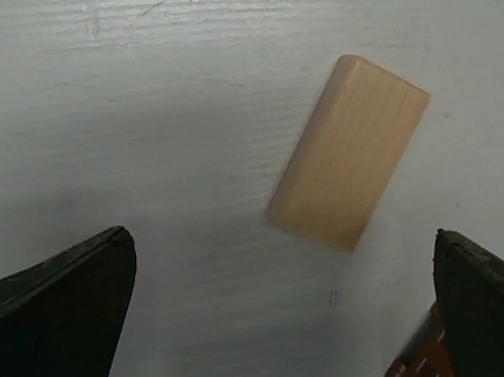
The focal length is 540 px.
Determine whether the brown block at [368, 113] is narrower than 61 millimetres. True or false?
True
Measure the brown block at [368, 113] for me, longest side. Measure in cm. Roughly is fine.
6 centimetres, roughly.
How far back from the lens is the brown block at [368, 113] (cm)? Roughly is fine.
About 17 centimetres.
